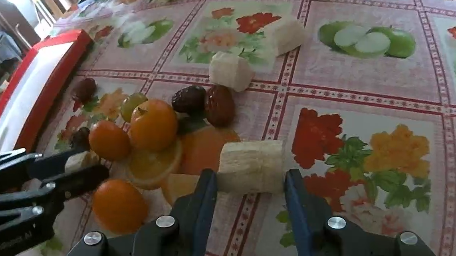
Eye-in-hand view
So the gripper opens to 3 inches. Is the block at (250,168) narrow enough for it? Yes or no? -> yes
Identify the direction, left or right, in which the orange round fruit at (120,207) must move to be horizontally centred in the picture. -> right
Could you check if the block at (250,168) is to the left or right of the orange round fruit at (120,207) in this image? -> right
